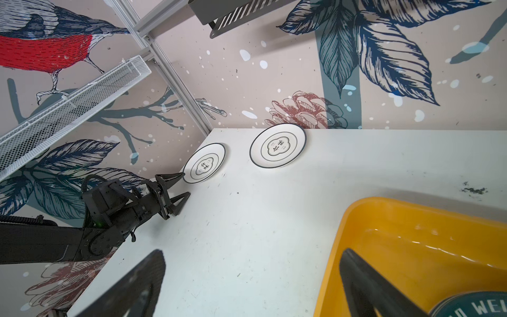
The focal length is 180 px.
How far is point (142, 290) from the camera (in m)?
0.08
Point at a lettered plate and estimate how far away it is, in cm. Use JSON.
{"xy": [277, 147], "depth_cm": 55.3}
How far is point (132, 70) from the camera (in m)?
0.55
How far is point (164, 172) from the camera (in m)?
0.73
